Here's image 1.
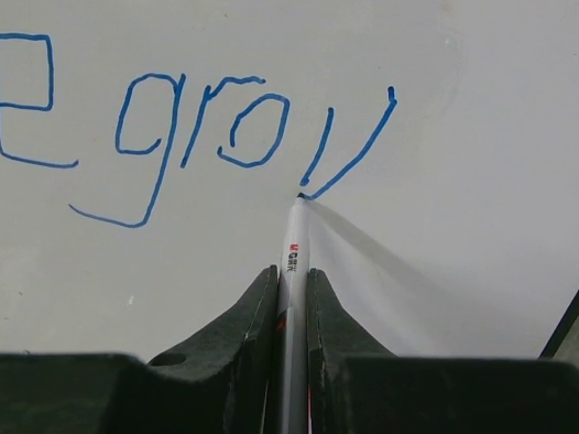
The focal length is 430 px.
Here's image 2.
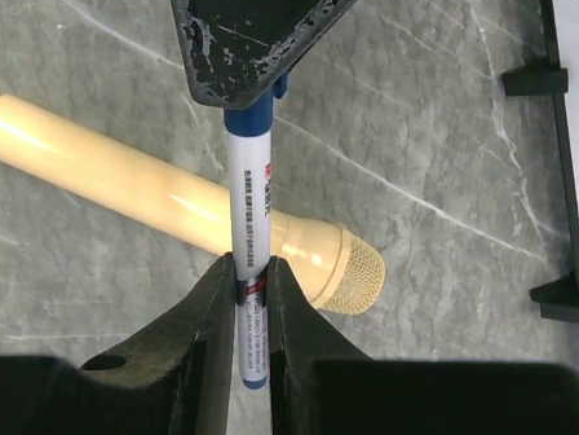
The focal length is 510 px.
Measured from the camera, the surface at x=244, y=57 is 9.0 cm away.
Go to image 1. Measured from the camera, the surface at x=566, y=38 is 14.3 cm away.
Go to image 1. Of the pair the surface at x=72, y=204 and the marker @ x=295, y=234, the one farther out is the surface at x=72, y=204.
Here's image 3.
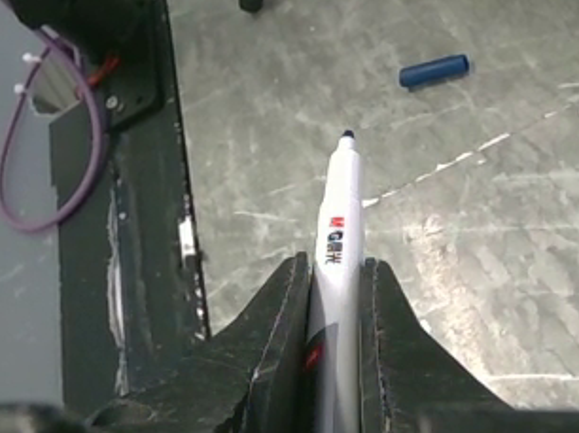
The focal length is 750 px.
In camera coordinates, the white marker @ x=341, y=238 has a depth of 14.8 cm.
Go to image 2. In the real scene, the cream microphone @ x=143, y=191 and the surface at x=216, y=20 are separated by 17.0 cm, point to point.
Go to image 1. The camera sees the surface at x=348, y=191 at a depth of 18.7 cm.
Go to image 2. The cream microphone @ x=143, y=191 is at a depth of 24.5 cm.
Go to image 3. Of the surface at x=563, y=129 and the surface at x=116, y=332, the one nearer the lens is the surface at x=563, y=129.
